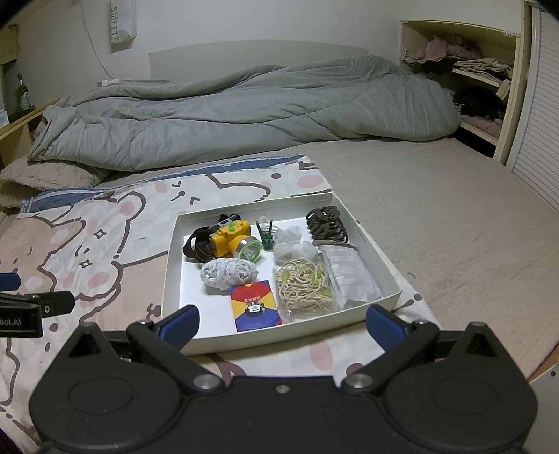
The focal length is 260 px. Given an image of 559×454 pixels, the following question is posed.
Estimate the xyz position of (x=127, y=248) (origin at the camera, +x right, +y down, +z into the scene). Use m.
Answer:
(-0.322, 0.011, 0.462)

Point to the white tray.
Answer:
(172,265)

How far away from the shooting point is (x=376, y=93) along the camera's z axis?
912 millimetres

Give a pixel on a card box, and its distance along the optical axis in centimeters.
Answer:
[254,307], 34.2 centimeters

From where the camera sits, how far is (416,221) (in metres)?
0.539

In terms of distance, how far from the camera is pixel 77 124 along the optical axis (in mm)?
604

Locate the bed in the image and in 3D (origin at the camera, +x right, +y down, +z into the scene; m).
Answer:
(454, 227), at (0.399, -0.037, 0.522)

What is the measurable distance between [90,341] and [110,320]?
34.5cm

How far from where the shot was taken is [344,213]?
47.3 cm

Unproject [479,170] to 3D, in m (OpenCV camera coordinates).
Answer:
(0.741, -0.278, 0.762)

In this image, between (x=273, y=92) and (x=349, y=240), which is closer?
(x=349, y=240)

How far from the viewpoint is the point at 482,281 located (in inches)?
15.59

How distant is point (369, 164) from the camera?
762 mm

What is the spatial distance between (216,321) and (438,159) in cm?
91.5

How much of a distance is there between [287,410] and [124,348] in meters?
0.064

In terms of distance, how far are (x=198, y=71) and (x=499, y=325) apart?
4.703ft

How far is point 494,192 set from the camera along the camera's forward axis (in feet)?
2.145

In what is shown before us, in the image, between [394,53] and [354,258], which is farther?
[394,53]

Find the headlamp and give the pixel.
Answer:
(232, 239)

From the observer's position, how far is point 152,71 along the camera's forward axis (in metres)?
0.946

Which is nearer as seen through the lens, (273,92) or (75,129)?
(75,129)

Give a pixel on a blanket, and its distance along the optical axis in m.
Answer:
(104, 244), 0.472 m

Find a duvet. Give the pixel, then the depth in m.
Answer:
(245, 111), 0.789 m
